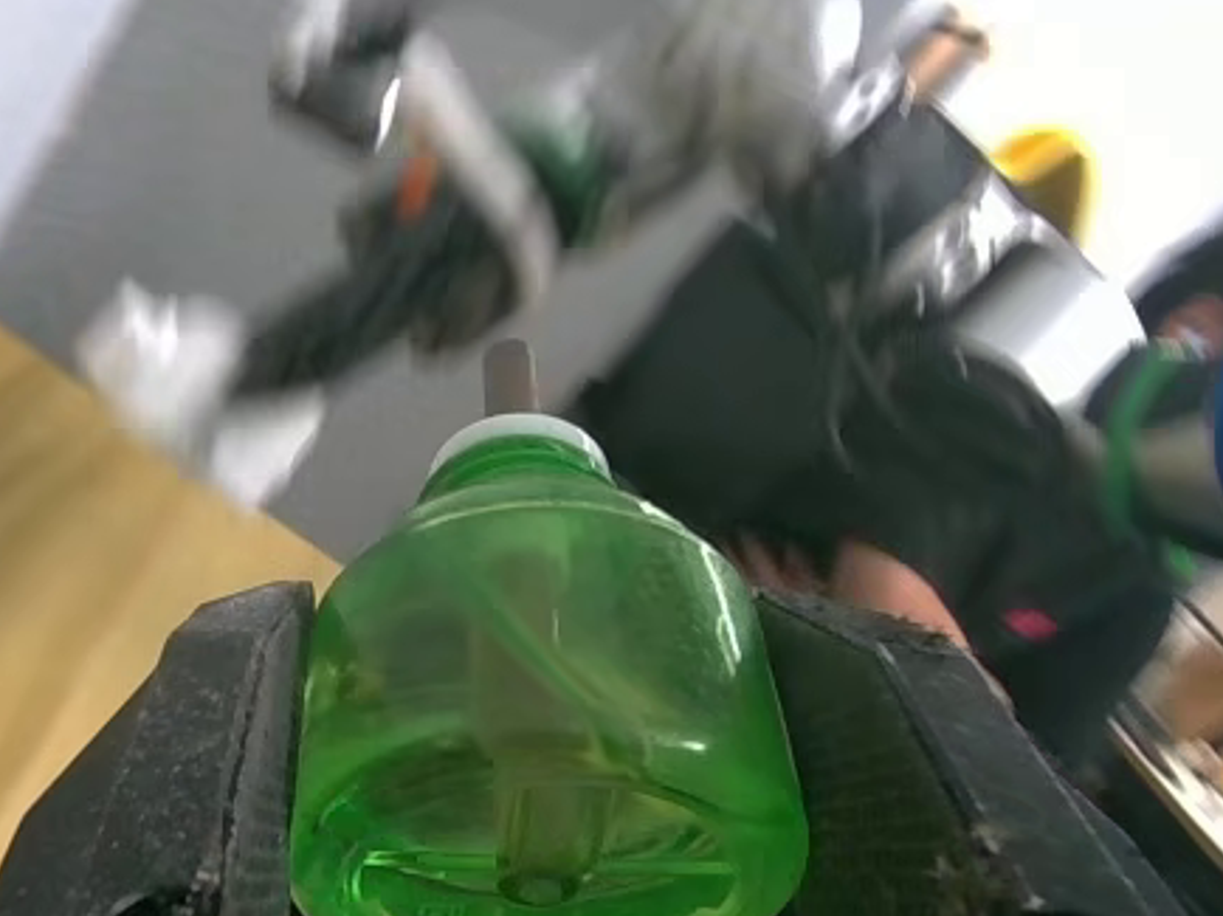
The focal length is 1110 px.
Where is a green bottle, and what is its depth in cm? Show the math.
Location: (550, 787)
Endpoints: (305, 703), (776, 703)
Size in pixels = 776 - 305 = 471 px
True size ~ 3.9 cm
Depth = focal length * true size / size in pixels = 1110 * 3.9 / 471 = 9.2 cm
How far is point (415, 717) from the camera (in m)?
0.09
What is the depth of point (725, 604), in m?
0.10
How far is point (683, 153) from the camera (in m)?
0.36
